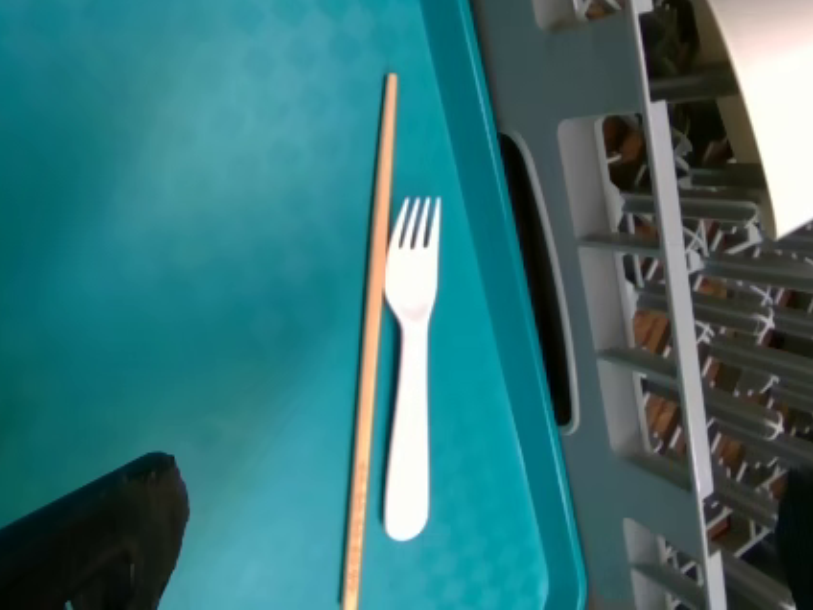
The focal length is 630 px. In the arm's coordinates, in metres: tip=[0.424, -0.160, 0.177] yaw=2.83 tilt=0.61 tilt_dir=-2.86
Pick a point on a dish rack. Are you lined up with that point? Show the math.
Dish rack: pixel (687, 399)
Going straight down, the gripper lands at: (254, 297)
Gap right in the image ≈ 0.141 m
Gap up in the image ≈ -0.036 m
Image right, in the arm's axes = (cos(yaw), sin(yaw)) = (cos(2.83), sin(2.83)) = (-0.952, 0.307)
Image up, in the arm's axes = (-sin(yaw), cos(yaw)) = (-0.307, -0.952)
Move = gap right × image right + gap up × image up = 0.141 × (-0.952, 0.307) + (-0.036) × (-0.307, -0.952) = (-0.123, 0.078) m
New position = tip + move = (0.424, -0.160) + (-0.123, 0.078) = (0.301, -0.082) m
Distance to move = √((-0.123)² + 0.078²) = 0.146 m
Lined up (within 0.02 m)? 0.146 ≥ 0.02, so no
